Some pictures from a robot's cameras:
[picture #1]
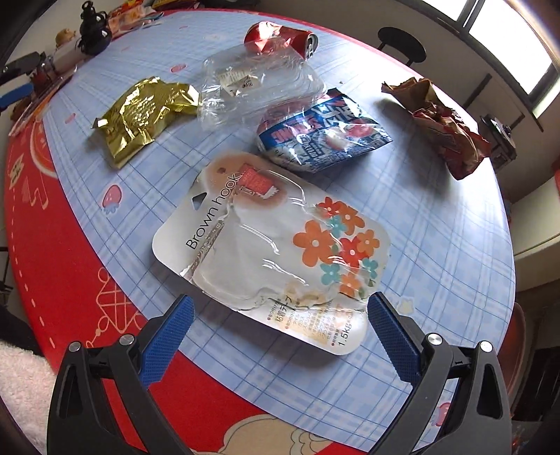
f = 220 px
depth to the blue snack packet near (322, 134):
16.4 cm
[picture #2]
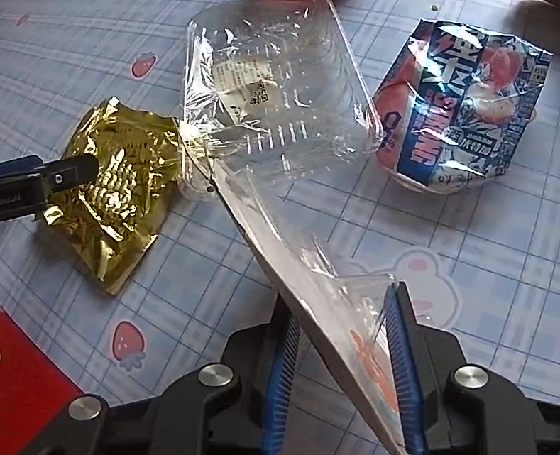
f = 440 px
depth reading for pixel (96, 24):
40.5 cm
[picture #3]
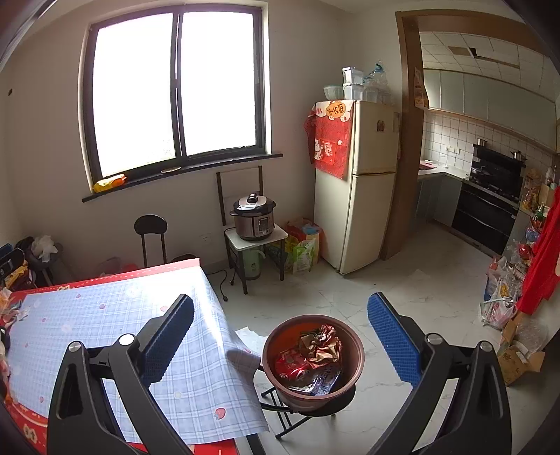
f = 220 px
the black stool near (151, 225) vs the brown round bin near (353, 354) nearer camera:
the brown round bin
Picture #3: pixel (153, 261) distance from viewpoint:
149.3 cm
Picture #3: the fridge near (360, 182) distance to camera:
134.7 cm
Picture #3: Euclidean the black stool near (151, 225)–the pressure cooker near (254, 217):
63.9 cm
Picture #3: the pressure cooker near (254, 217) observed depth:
134.7 cm
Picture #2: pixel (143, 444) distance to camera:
7.0 cm
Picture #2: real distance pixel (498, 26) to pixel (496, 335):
21.5 cm
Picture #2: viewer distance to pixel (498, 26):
25.9 cm
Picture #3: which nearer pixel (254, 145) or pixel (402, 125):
pixel (402, 125)
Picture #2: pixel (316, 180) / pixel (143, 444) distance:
19.8 cm
